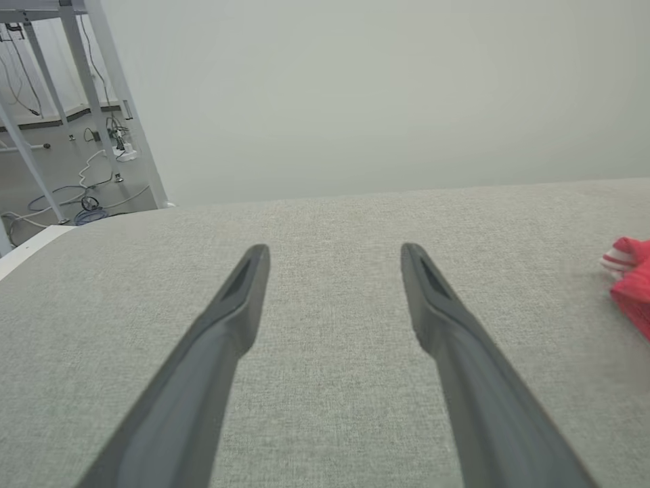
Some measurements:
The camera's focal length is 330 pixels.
Roughly how far is point [338, 357] from point [254, 234] in the actual scene? [m] Roughly is fine.
Answer:
0.18 m
camera to point [275, 329] distance pls
[m] Roughly is fine.
Answer:
0.25 m
Point [53, 81] is how far from the camera? [m] Roughly is fine.
Answer:
2.15 m
Which sits closer to the camera, point [65, 74] or point [390, 80], in this frame?
Answer:
Point [390, 80]
Which is the far one, point [254, 234] or point [338, 357]?
Answer:
Point [254, 234]
